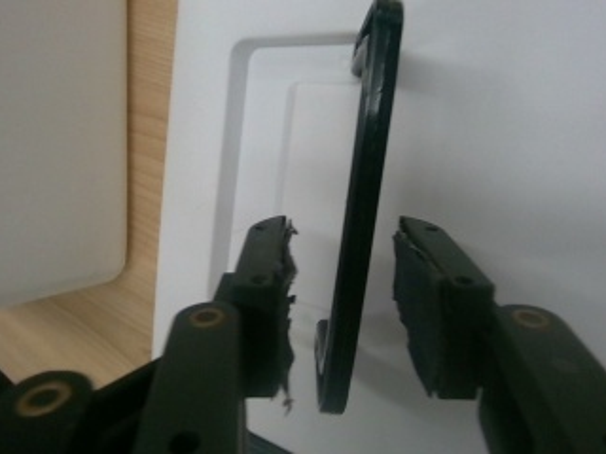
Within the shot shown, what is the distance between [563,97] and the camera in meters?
0.108

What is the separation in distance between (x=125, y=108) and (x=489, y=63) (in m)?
0.188

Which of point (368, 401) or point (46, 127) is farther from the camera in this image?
point (46, 127)

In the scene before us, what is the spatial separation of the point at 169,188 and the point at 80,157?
5.7 cm

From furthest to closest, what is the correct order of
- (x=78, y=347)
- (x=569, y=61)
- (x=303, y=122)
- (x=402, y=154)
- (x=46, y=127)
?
1. (x=78, y=347)
2. (x=46, y=127)
3. (x=303, y=122)
4. (x=402, y=154)
5. (x=569, y=61)

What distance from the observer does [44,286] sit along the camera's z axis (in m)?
0.195

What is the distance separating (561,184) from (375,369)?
81 millimetres

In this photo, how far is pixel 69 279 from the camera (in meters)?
0.205

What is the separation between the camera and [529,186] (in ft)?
0.373

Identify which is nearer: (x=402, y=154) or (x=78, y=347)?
(x=402, y=154)

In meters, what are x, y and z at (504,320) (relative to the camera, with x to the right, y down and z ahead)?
(0.034, 0.016, 0.069)

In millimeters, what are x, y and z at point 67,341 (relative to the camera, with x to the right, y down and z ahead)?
(-162, 79, 282)

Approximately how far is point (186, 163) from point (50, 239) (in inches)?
3.10

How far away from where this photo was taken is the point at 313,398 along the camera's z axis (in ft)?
0.502

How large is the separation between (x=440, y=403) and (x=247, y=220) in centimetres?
9.7

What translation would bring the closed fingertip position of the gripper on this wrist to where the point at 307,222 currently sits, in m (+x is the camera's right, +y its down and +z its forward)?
(-0.008, -0.008, 0.039)

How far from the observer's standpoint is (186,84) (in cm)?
17.4

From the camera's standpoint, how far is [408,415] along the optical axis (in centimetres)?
13.5

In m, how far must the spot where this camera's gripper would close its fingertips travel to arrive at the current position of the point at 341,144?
0.046

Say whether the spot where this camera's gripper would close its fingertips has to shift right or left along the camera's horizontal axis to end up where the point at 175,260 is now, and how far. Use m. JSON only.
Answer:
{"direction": "left", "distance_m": 0.067}

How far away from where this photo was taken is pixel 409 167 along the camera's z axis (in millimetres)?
129

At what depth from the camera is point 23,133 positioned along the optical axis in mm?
179

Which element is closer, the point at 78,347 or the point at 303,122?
the point at 303,122

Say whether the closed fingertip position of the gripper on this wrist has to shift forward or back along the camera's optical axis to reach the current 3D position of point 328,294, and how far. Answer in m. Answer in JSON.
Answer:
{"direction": "forward", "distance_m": 0.036}

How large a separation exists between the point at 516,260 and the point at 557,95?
0.046m

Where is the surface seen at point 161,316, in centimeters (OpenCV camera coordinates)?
(-6.6, 4.2, 19.3)

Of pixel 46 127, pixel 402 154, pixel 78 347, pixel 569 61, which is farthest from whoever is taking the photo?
pixel 78 347
